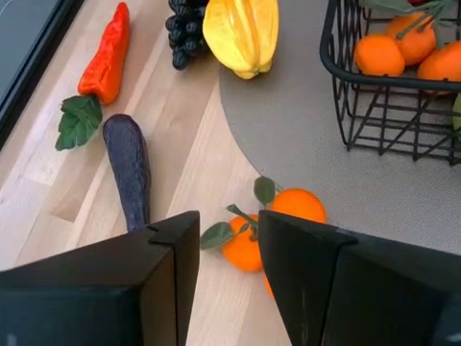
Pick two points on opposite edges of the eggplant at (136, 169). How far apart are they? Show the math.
Real size: about 3.3 cm
Edge pixels: (115, 175), (149, 166)
Size in pixels = sqrt((149 - 115)^2 + (175 - 166)^2) = 35 px
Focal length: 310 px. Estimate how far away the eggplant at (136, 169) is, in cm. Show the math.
Distance = focal length * real size / size in pixels = 310 * 3.3 / 35 = 29.2 cm
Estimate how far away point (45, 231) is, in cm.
31.7
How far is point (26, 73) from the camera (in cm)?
40.1
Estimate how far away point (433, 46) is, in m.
0.26
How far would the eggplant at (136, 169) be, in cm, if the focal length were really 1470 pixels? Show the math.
Distance = focal length * real size / size in pixels = 1470 * 3.3 / 35 = 138.6 cm
